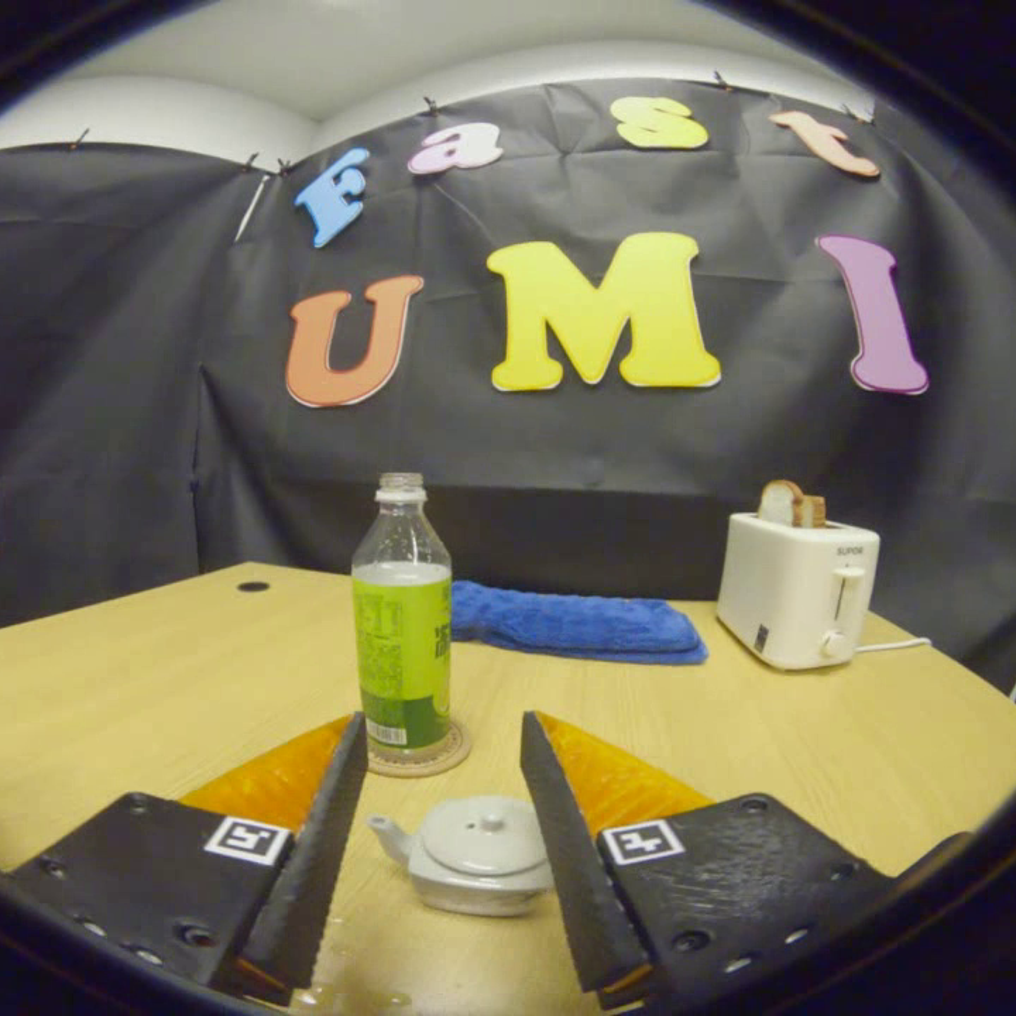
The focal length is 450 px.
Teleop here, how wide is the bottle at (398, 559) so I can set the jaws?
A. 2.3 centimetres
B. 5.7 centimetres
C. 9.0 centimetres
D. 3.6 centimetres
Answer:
B. 5.7 centimetres
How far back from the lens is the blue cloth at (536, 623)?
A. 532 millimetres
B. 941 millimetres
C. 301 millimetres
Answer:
A. 532 millimetres
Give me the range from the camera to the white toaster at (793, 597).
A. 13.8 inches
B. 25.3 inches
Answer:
A. 13.8 inches
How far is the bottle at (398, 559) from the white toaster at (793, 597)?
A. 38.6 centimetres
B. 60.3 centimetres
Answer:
A. 38.6 centimetres
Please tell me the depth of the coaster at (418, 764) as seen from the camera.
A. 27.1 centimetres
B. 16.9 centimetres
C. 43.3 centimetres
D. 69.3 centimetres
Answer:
A. 27.1 centimetres
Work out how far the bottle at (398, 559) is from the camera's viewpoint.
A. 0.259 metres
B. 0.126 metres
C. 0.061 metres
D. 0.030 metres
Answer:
A. 0.259 metres
